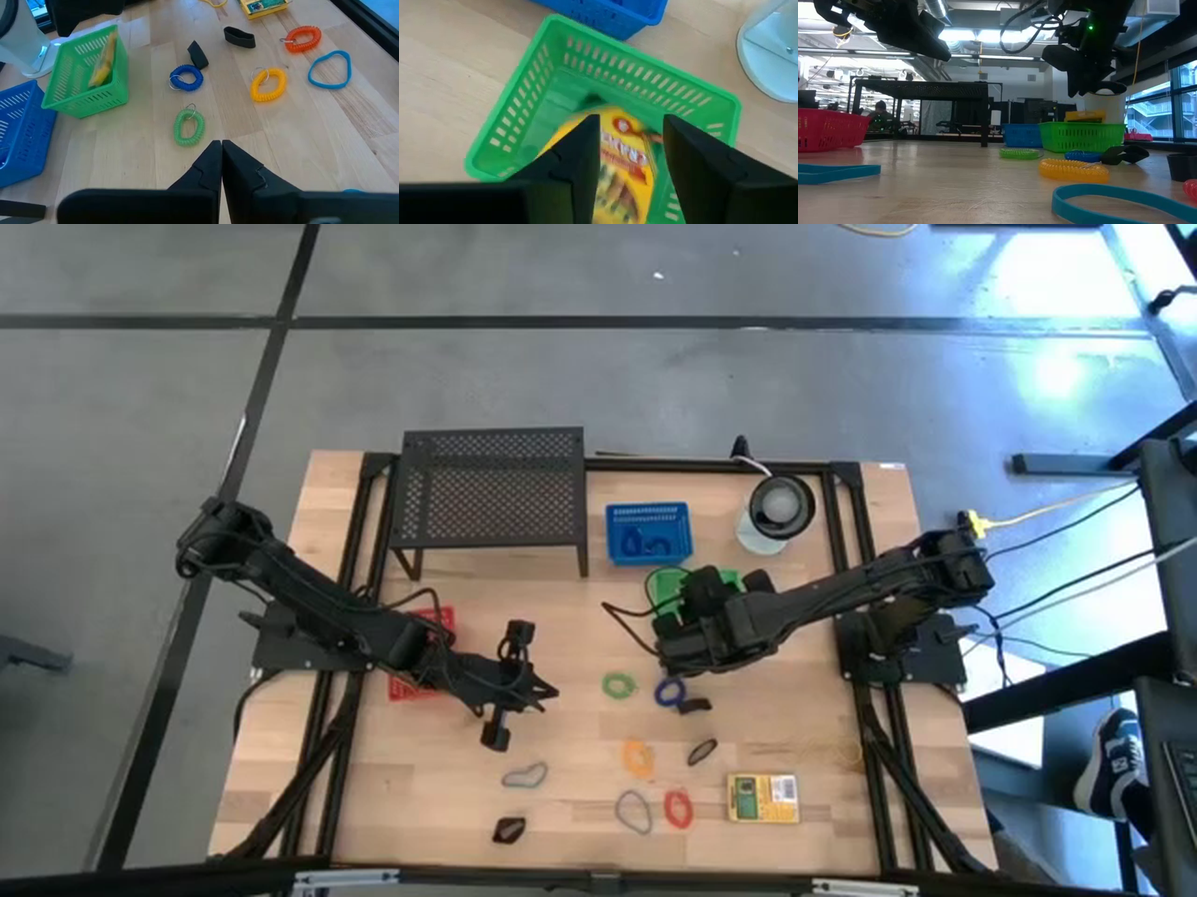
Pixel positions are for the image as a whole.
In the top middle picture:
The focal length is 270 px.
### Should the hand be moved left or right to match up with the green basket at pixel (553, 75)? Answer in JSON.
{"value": "left"}

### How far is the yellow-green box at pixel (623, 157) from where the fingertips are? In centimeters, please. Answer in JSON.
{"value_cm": 7.1}

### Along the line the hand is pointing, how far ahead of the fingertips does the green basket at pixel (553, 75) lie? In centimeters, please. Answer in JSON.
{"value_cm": 11.7}

